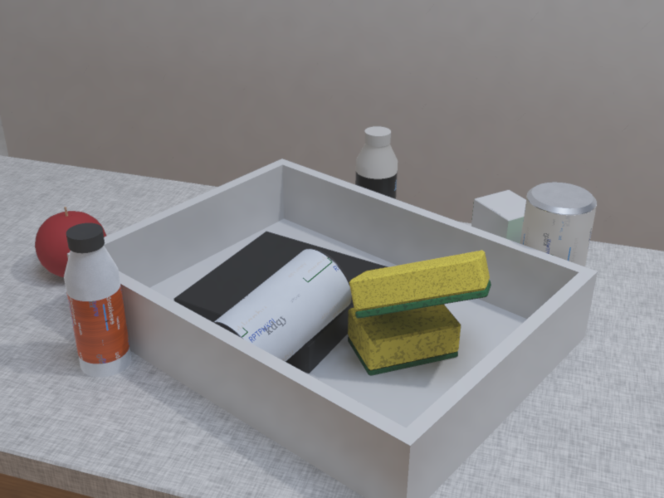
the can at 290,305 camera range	696mm
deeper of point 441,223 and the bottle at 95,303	Point 441,223
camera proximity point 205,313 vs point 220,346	Point 220,346
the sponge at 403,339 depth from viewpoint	721mm
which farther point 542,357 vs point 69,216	Point 69,216
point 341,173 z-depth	1389mm
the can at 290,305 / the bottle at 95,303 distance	167mm
